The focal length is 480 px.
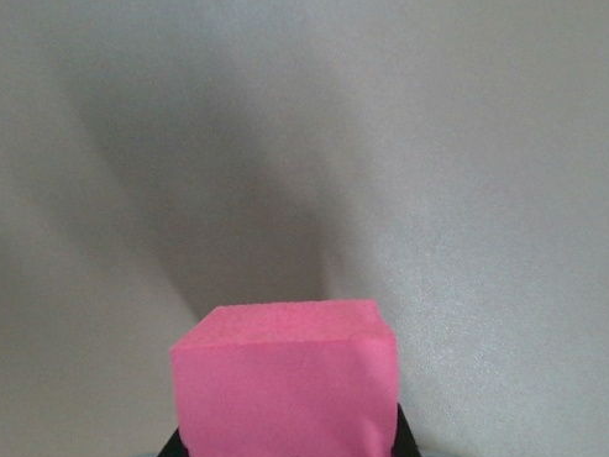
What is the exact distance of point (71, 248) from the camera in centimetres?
24.7

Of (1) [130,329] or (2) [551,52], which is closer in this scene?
(2) [551,52]

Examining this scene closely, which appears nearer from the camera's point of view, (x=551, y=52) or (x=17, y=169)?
(x=551, y=52)

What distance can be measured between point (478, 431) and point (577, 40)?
200mm

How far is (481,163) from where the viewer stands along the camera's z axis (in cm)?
23.0

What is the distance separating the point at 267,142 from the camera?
0.775 feet

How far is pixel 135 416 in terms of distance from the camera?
0.251 m

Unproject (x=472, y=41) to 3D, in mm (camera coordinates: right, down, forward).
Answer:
(80, -89, 226)

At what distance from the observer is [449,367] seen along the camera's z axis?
23.8 centimetres

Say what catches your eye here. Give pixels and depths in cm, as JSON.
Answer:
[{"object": "crimson cube", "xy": [290, 424], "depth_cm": 12.0}]

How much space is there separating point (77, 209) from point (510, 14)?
0.759ft

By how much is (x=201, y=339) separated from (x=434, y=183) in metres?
0.147

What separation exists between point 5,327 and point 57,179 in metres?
0.083

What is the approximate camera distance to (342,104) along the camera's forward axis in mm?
232

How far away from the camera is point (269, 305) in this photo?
17.6 cm

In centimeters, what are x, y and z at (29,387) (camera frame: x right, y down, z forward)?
(-14.5, 8.4, 25.4)

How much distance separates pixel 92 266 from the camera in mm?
247
